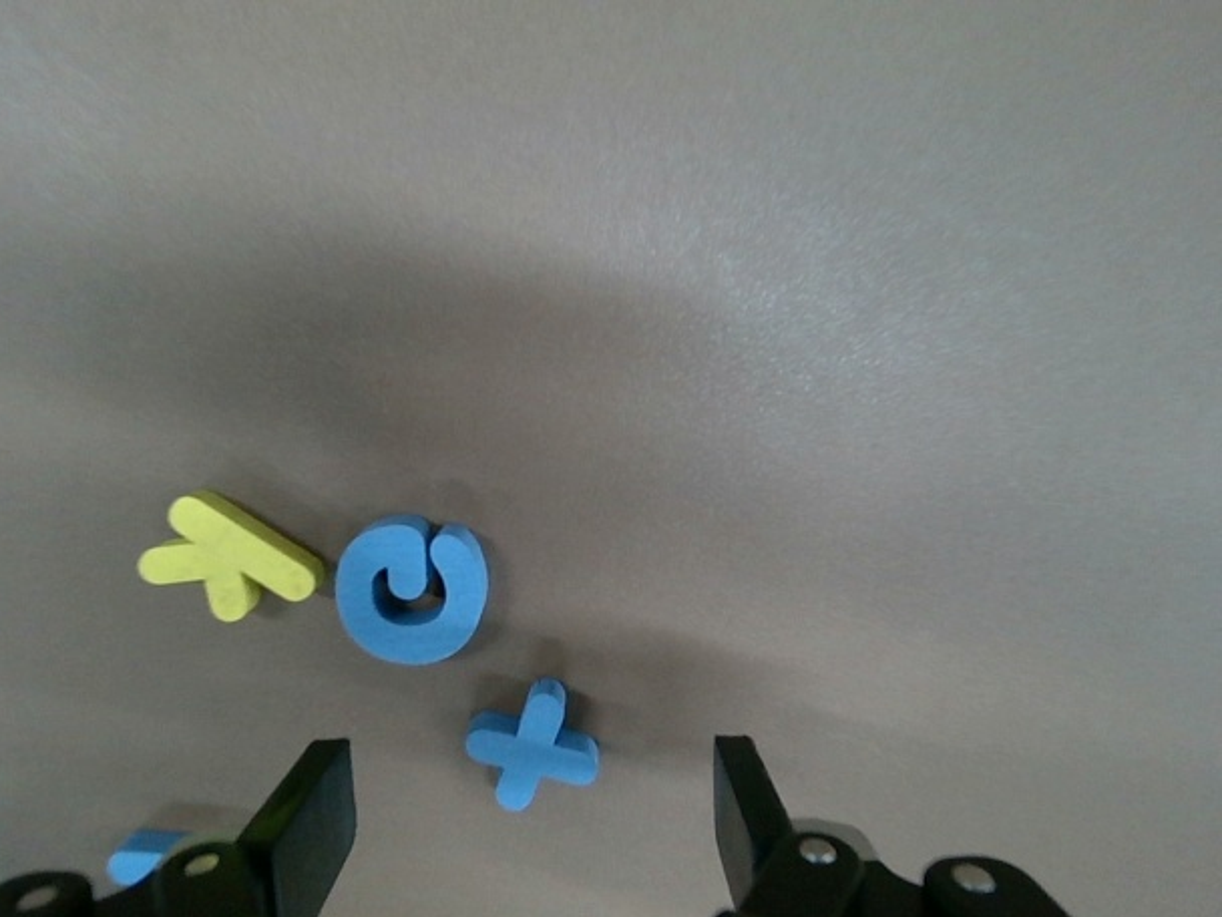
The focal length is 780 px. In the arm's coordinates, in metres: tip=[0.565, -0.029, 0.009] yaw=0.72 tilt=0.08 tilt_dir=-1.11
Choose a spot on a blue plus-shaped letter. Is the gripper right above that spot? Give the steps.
Blue plus-shaped letter: pixel (531, 743)
Where the gripper would land: (534, 750)
Offset right in the picture ≈ -0.001 m
Offset up in the picture ≈ 0.002 m
Picture right, in the arm's axes = (cos(yaw), sin(yaw)) = (cos(0.72), sin(0.72)) = (0.752, 0.659)
Picture up, in the arm's axes = (-sin(yaw), cos(yaw)) = (-0.659, 0.752)
Move = offset right * picture right + offset up * picture up = -0.001 * (0.752, 0.659) + 0.002 * (-0.659, 0.752) = (-0.002, 0.001) m
Goal = tip + move = (0.565, -0.029) + (-0.002, 0.001) = (0.563, -0.028) m
Length of the move = sqrt((-0.002)^2 + 0.001^2) = 0.002 m
Lined up (within 0.02 m)? 0.002 < 0.02, so yes
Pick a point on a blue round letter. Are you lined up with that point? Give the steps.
Blue round letter: pixel (409, 588)
Where the gripper would land: (534, 750)
Offset right in the picture ≈ -0.025 m
Offset up in the picture ≈ 0.038 m
Picture right, in the arm's axes = (cos(yaw), sin(yaw)) = (cos(0.72), sin(0.72)) = (0.752, 0.659)
Picture up, in the arm's axes = (-sin(yaw), cos(yaw)) = (-0.659, 0.752)
Move = offset right * picture right + offset up * picture up = -0.025 * (0.752, 0.659) + 0.038 * (-0.659, 0.752) = (-0.044, 0.012) m
Goal = tip + move = (0.565, -0.029) + (-0.044, 0.012) = (0.521, -0.017) m
Length of the move = sqrt((-0.044)^2 + 0.012^2) = 0.046 m
Lined up (within 0.02 m)? 0.046 >= 0.02, so no
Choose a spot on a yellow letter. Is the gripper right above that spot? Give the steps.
Yellow letter: pixel (230, 560)
Where the gripper would land: (534, 750)
Offset right in the picture ≈ -0.062 m
Offset up in the picture ≈ 0.045 m
Picture right, in the arm's axes = (cos(yaw), sin(yaw)) = (cos(0.72), sin(0.72)) = (0.752, 0.659)
Picture up, in the arm's axes = (-sin(yaw), cos(yaw)) = (-0.659, 0.752)
Move = offset right * picture right + offset up * picture up = -0.062 * (0.752, 0.659) + 0.045 * (-0.659, 0.752) = (-0.076, -0.007) m
Goal = tip + move = (0.565, -0.029) + (-0.076, -0.007) = (0.489, -0.036) m
Length of the move = sqrt((-0.076)^2 + (-0.007)^2) = 0.076 m
Lined up (within 0.02 m)? 0.076 >= 0.02, so no
